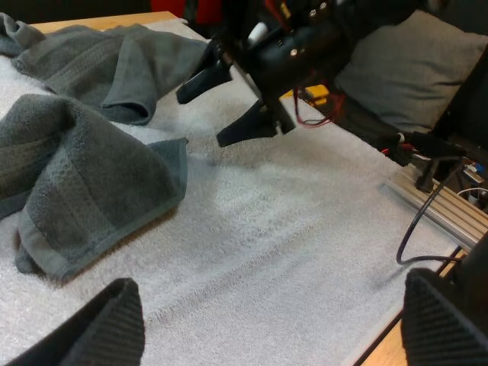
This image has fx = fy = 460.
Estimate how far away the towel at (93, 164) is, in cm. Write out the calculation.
Real span ~ 14.0 cm
Edge pixels: (93, 111), (93, 260)
Apparent span = 260 - 111 = 149 px
Distance = focal length * real span / apparent span = 460 * 14.0 / 149 = 43.2 cm
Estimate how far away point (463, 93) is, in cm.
119.0
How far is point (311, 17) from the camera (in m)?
0.451
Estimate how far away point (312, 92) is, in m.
0.857
